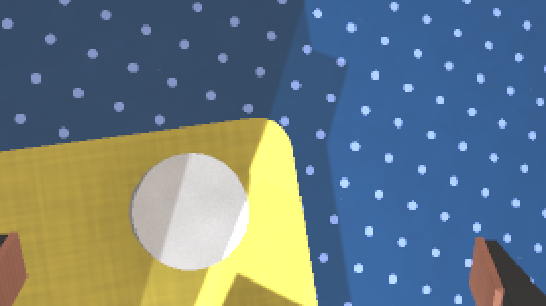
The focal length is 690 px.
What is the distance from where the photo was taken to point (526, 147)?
3.613ft

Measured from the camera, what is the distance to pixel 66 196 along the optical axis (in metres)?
0.29

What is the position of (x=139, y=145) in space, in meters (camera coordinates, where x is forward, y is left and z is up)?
(0.300, 0.058, 0.003)

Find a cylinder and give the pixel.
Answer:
(190, 211)

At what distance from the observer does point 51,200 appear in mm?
290

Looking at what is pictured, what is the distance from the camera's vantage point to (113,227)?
0.29 metres

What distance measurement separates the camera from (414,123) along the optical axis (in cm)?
105.4

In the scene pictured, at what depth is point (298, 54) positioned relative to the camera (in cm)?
101.3

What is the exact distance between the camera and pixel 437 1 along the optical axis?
107.8cm

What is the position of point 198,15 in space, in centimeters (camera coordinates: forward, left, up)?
(97.9, 10.6, 19.5)

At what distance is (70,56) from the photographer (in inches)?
36.61
